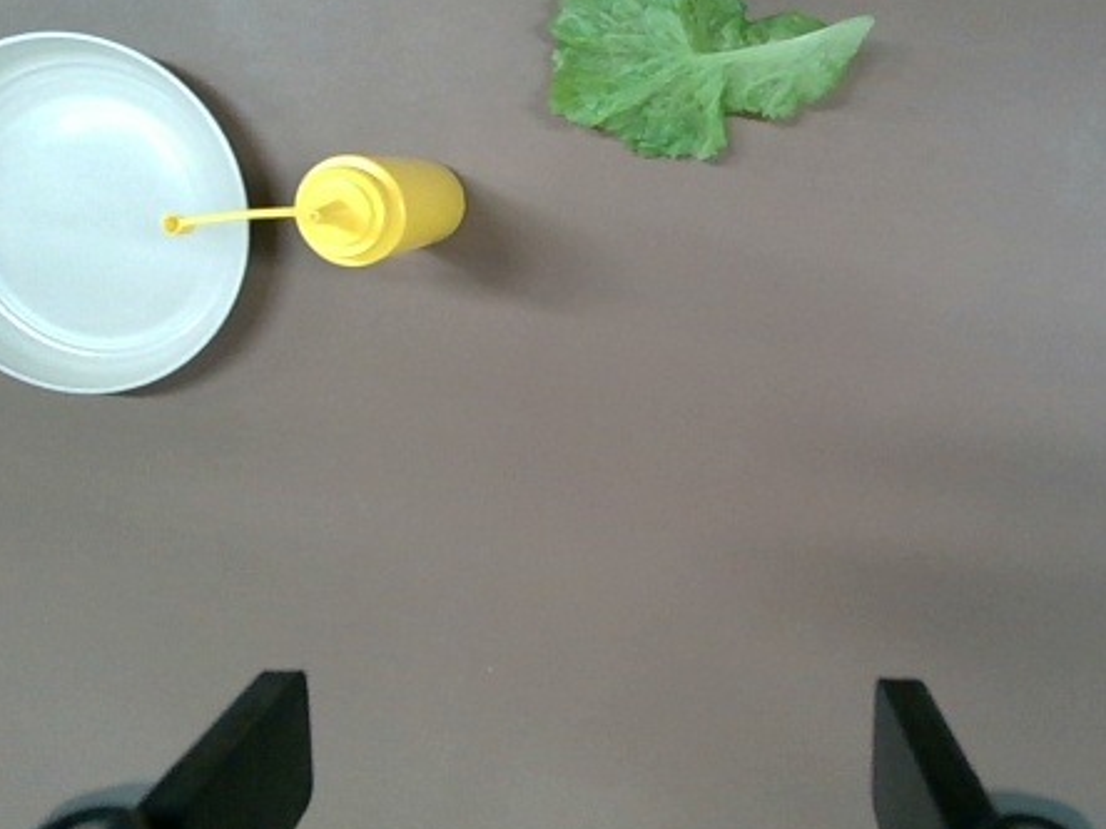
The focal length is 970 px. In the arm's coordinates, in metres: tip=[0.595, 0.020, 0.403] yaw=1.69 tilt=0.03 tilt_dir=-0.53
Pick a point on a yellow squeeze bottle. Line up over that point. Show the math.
Yellow squeeze bottle: at (377, 210)
Going straight down, the gripper lands at: (649, 357)
Gap right in the picture ≈ -0.111 m
Gap up in the picture ≈ 0.086 m
Picture right, in the arm's axes = (cos(yaw), sin(yaw)) = (cos(1.69), sin(1.69)) = (-0.119, 0.993)
Picture up, in the arm's axes = (-sin(yaw), cos(yaw)) = (-0.993, -0.119)
Move = gap right · picture right + gap up · picture up = -0.111 · (-0.119, 0.993) + 0.086 · (-0.993, -0.119) = (-0.072, -0.120) m
Target = tip + move = (0.595, 0.020) + (-0.072, -0.120) = (0.523, -0.100) m
Length of the move = √((-0.072)² + (-0.120)²) = 0.140 m
Lined up before moving (within 0.02 m)? 0.140 ≥ 0.02, so no
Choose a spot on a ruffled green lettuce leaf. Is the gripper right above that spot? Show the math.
Ruffled green lettuce leaf: at (683, 46)
Going straight down, the gripper lands at: (649, 357)
Gap right in the picture ≈ 0.022 m
Gap up in the picture ≈ 0.172 m
Picture right, in the arm's axes = (cos(yaw), sin(yaw)) = (cos(1.69), sin(1.69)) = (-0.119, 0.993)
Picture up, in the arm's axes = (-sin(yaw), cos(yaw)) = (-0.993, -0.119)
Move = gap right · picture right + gap up · picture up = 0.022 · (-0.119, 0.993) + 0.172 · (-0.993, -0.119) = (-0.173, 0.001) m
Target = tip + move = (0.595, 0.020) + (-0.173, 0.001) = (0.422, 0.021) m
Length of the move = √((-0.173)² + 0.001²) = 0.173 m
Lined up (within 0.02 m)? 0.173 ≥ 0.02, so no
